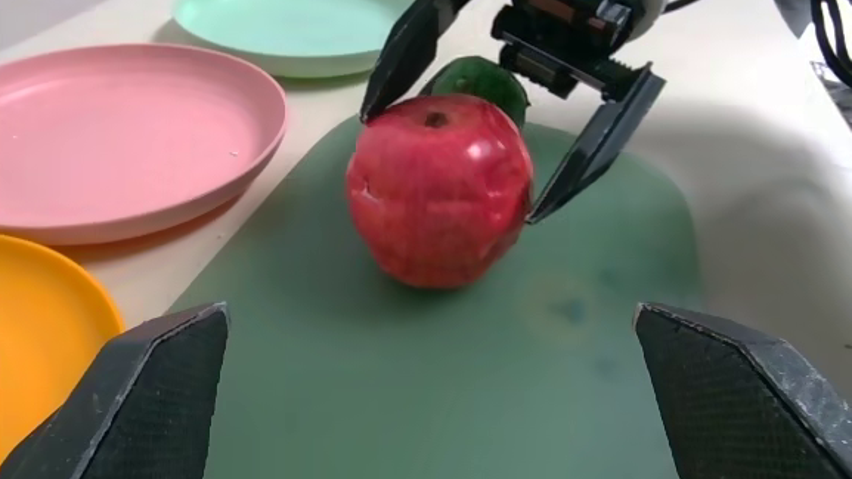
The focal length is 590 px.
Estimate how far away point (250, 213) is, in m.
0.287
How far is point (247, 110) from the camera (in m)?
0.347
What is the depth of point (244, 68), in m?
0.353
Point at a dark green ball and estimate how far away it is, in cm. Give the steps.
Location: (480, 80)
Opposite edges: (439, 72), (528, 102)
Span in the image = √((528 − 439)² + (102 − 72)²) = 94 px
True span ≈ 4.6 cm
Distance = focal length × true span ÷ span in the image = 590 × 4.6 ÷ 94 = 28.9 cm
